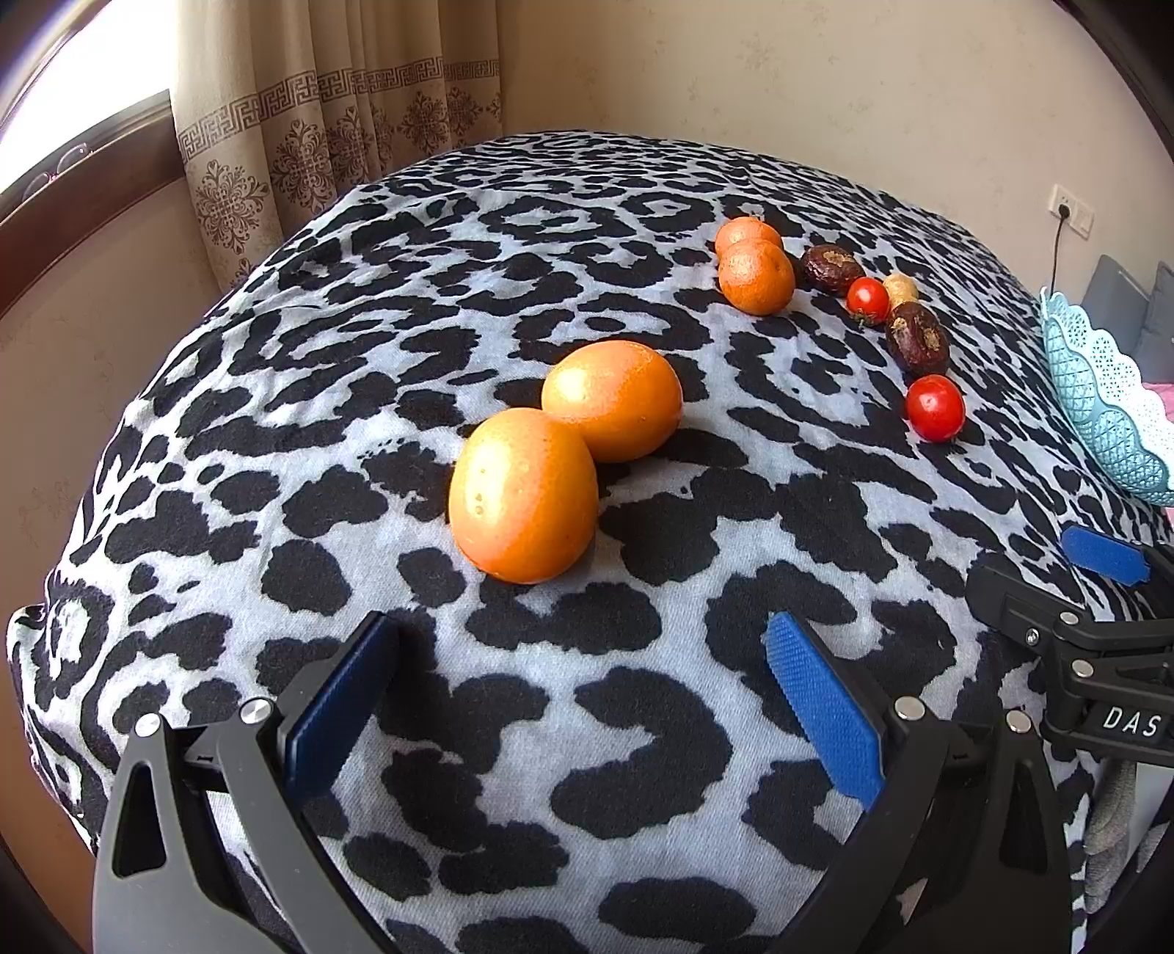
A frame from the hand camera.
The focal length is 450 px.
* **the orange fruit located at (523, 492) width, estimated:** 0.04 m
* **the orange fruit located at (523, 492) depth:** 0.10 m
* **the red tomato located at (935, 405) camera depth:** 0.14 m
